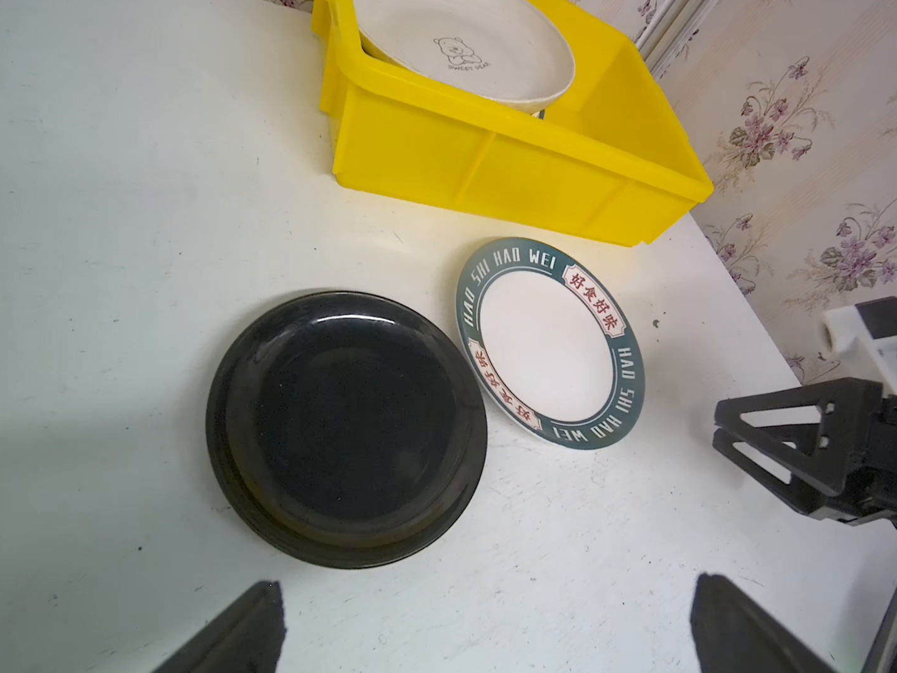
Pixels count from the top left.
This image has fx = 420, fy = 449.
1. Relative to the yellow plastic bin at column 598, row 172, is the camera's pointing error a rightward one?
no
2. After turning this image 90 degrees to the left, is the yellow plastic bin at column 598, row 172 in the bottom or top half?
top
